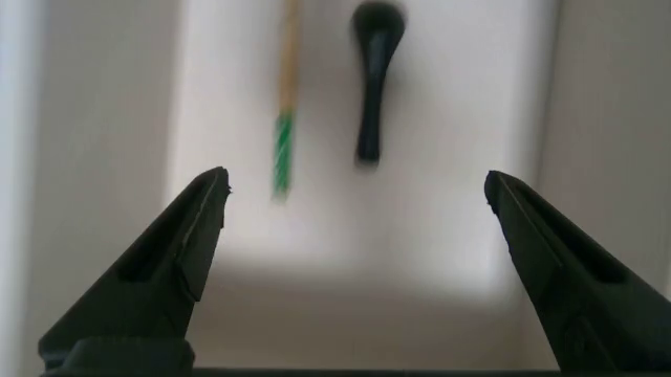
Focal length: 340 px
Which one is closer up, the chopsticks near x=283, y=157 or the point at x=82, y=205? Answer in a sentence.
Depth-wise, of the chopsticks near x=283, y=157 and the point at x=82, y=205, the nearer is the point at x=82, y=205.
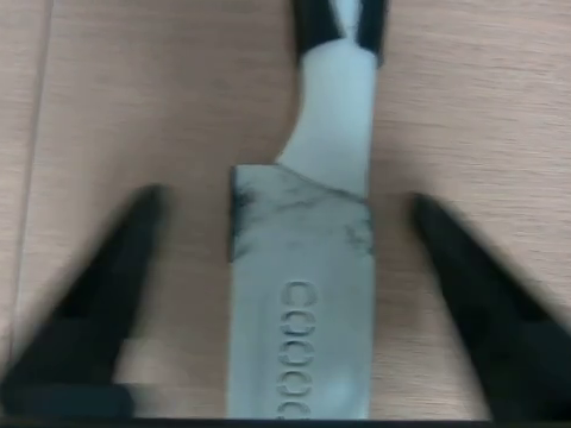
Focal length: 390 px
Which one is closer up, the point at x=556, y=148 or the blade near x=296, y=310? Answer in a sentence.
Depth-wise, of the point at x=556, y=148 and the blade near x=296, y=310, the nearer is the blade near x=296, y=310.
